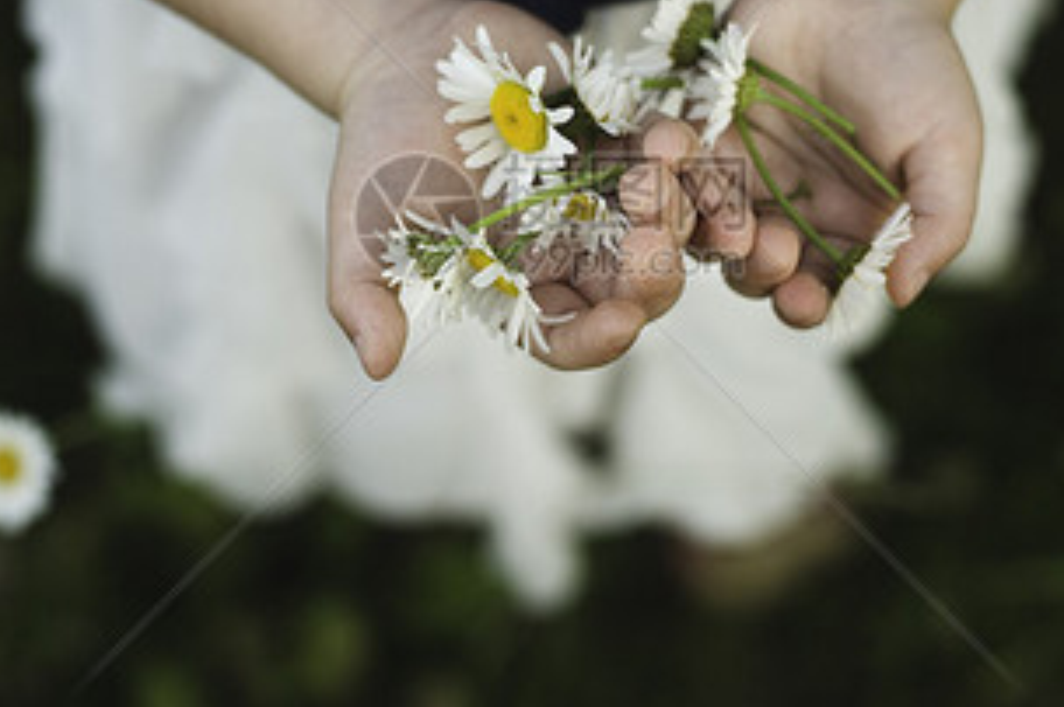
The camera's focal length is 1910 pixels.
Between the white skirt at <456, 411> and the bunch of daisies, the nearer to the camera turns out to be the bunch of daisies.
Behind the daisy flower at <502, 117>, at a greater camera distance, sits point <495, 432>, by 233 mm.
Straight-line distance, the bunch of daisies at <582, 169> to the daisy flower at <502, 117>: 25 mm.
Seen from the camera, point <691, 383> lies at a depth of 705 mm.
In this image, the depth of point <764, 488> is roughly 756 mm.
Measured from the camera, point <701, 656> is 832 mm away.
